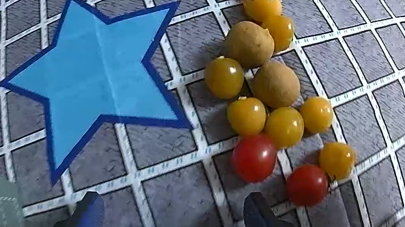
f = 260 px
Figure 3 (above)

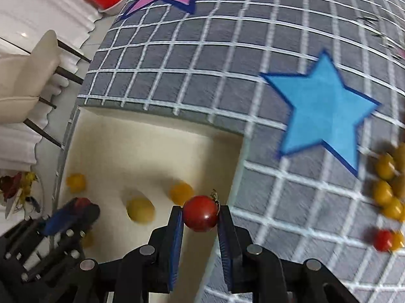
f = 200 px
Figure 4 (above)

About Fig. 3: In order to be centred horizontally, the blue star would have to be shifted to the right.
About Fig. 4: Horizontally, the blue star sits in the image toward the right.
